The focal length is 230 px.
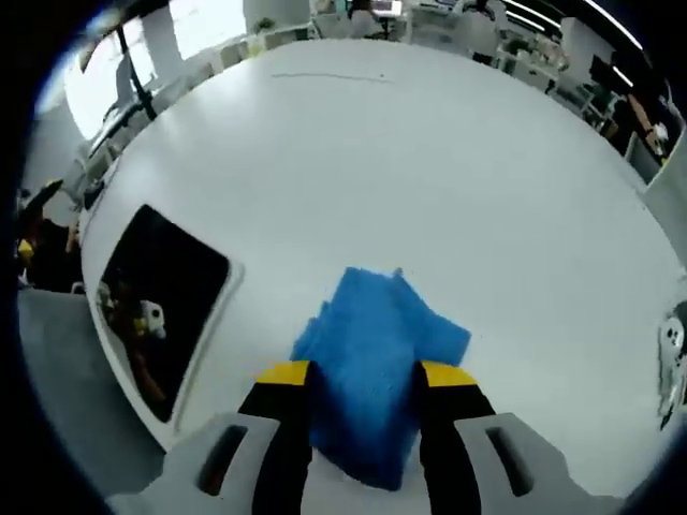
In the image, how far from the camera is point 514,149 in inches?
9.29

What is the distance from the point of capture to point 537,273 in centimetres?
15.2

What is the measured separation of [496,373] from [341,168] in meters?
0.21

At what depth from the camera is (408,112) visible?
0.26m

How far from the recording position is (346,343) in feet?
0.35

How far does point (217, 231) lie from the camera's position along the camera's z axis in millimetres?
175

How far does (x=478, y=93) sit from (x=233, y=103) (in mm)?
510

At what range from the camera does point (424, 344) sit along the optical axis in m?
0.11

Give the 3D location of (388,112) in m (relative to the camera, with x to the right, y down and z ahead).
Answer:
(0.045, -0.207, 0.260)

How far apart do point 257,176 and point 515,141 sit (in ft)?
1.20

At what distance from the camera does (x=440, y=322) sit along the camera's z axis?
11.9 cm

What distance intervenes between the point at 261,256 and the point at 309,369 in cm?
9.8

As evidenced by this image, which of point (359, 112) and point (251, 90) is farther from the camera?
point (251, 90)

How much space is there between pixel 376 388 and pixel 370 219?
0.12 metres

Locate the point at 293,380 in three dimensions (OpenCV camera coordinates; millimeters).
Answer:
(-26, 50, 85)

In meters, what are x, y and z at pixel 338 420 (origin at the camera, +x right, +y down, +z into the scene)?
(-0.008, 0.077, 0.091)

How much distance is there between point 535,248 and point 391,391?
18.2 cm

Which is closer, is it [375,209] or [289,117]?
[375,209]

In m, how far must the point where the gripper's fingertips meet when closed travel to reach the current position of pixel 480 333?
0.08

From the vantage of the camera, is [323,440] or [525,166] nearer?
[323,440]

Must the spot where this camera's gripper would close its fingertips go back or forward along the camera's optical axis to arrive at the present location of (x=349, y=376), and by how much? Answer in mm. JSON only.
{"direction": "back", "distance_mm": 28}

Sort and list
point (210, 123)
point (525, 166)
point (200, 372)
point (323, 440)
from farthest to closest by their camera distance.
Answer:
point (210, 123) > point (525, 166) > point (200, 372) > point (323, 440)

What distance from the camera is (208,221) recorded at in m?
0.18

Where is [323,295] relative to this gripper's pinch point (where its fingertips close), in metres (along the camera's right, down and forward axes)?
(-0.032, -0.033, 0.022)

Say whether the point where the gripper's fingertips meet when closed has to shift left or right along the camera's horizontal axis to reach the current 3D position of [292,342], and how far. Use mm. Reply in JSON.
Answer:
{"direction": "left", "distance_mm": 51}

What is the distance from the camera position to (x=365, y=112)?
0.26 metres

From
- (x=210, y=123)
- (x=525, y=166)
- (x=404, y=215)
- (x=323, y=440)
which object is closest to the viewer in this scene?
(x=323, y=440)
